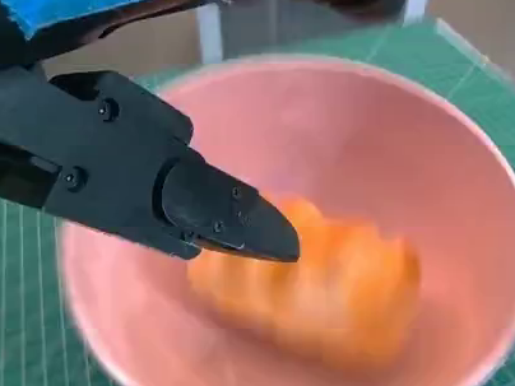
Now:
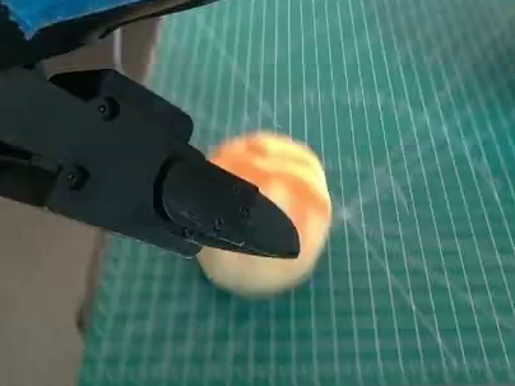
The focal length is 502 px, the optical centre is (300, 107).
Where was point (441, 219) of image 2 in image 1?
out of view
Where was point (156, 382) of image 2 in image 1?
out of view
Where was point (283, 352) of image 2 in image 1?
out of view
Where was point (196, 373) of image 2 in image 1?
out of view
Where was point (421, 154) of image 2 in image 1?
out of view
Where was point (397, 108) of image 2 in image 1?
out of view
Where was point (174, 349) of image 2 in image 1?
out of view
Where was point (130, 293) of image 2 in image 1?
out of view
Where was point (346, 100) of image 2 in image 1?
out of view
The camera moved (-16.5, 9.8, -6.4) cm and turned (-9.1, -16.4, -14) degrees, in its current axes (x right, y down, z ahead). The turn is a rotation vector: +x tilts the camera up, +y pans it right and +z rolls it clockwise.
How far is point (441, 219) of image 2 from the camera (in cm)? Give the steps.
Match in image 1: out of view, so can't triangulate
Estimated depth ≈ 26.8 cm
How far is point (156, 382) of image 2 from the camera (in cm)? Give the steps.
Match in image 1: out of view, so can't triangulate
Estimated depth ≈ 21.2 cm
